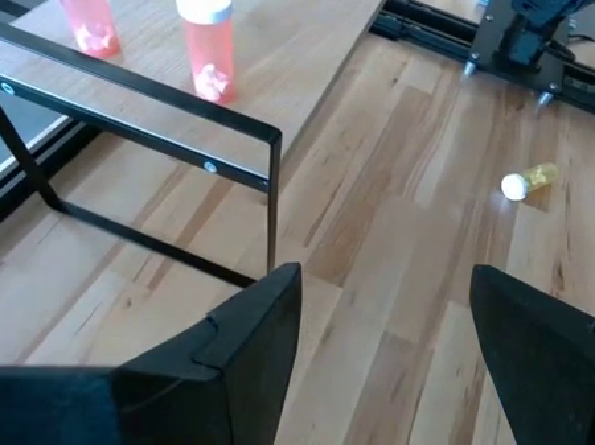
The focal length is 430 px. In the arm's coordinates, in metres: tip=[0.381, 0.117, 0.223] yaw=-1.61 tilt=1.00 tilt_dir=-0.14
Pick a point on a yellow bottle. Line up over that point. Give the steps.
Yellow bottle: pixel (528, 182)
Spot straight below the gripper: (317, 439)
Gap right in the picture ≈ 0.205 m
Gap up in the picture ≈ 0.241 m
Picture right, in the arm's axes = (cos(yaw), sin(yaw)) = (cos(-1.61), sin(-1.61)) = (-0.039, -0.999)
Picture up, in the arm's axes = (-sin(yaw), cos(yaw)) = (0.999, -0.039)
Move = gap right * picture right + gap up * picture up = 0.205 * (-0.039, -0.999) + 0.241 * (0.999, -0.039) = (0.233, -0.214) m
Target = tip + move = (0.381, 0.117) + (0.233, -0.214) = (0.614, -0.097) m
Distance to move = sqrt(0.233^2 + (-0.214)^2) = 0.316 m
Lined up before the move (within 0.02 m)? 0.316 >= 0.02, so no
